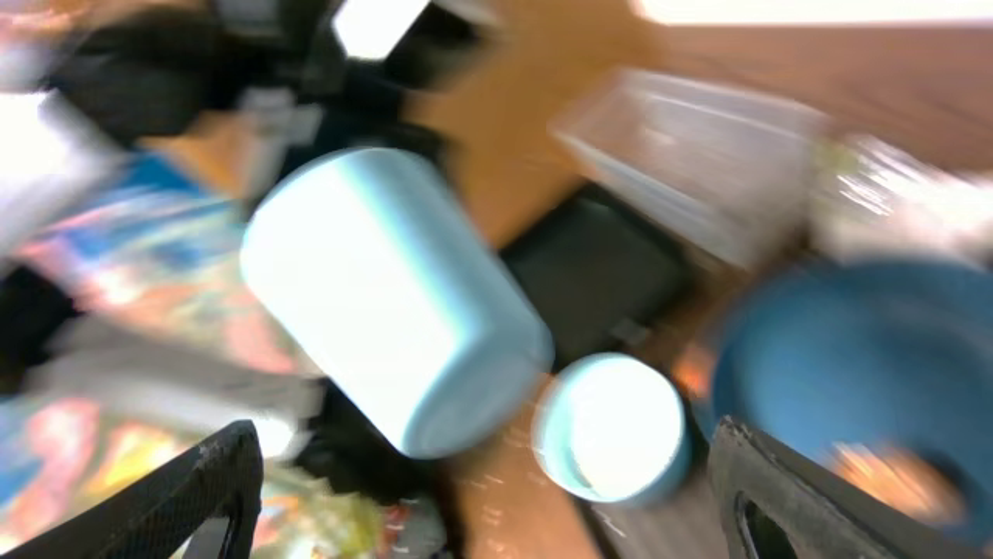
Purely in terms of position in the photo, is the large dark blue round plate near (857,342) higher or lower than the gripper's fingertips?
higher

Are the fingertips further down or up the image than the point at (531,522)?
up

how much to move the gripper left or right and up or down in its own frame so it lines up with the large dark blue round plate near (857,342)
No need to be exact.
right: 0.27 m, down: 0.13 m

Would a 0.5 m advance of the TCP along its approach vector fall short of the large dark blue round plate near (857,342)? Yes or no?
no

